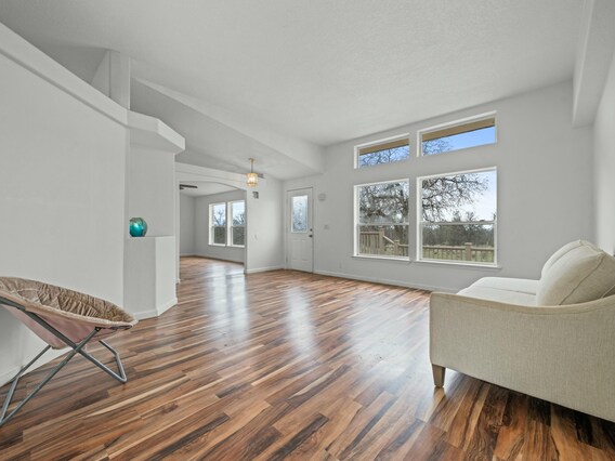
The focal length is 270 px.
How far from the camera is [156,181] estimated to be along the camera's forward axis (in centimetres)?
401

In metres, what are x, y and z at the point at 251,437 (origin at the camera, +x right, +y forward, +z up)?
(-0.28, 1.40, -1.06)

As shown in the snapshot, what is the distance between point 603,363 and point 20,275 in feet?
11.9

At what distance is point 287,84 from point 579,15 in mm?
3076

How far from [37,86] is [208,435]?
2.77 m

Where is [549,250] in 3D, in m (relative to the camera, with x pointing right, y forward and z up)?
(3.34, 3.55, -0.27)

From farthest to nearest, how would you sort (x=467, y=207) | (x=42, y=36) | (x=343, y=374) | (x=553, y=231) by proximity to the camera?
(x=467, y=207) → (x=553, y=231) → (x=42, y=36) → (x=343, y=374)

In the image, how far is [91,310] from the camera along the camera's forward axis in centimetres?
214

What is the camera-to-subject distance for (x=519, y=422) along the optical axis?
56.7 inches

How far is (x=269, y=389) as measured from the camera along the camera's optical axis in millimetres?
1829

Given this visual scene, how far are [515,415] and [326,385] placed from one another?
113 centimetres

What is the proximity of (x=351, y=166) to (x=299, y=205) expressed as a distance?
6.47 ft

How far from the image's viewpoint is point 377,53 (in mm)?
2957

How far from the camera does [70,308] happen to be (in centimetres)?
209

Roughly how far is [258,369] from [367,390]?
2.75 feet

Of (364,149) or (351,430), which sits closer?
(351,430)

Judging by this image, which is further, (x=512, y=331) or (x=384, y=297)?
(x=384, y=297)

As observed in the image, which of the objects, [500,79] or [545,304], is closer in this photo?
[545,304]

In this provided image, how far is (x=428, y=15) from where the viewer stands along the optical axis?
7.85 feet

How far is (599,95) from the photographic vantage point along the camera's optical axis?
267 cm

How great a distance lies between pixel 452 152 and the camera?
443cm

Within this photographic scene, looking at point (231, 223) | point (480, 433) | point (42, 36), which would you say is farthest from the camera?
point (231, 223)

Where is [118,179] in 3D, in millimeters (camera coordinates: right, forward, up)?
(-2098, 3112, 576)
